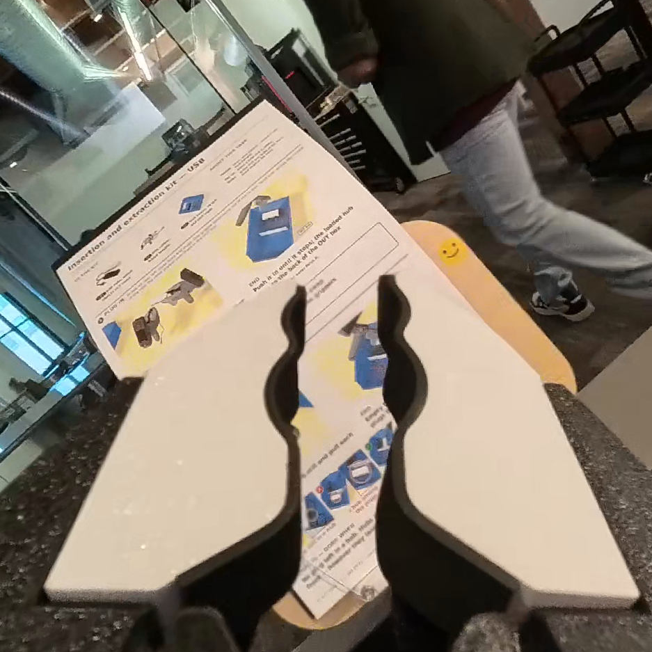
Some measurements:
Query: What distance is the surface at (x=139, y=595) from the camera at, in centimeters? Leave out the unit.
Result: 6.4
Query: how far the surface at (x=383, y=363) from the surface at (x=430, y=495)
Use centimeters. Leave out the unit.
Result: 42.5
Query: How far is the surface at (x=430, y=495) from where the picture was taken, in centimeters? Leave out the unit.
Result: 7.4
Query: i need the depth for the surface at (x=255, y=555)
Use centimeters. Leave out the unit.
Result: 6.9
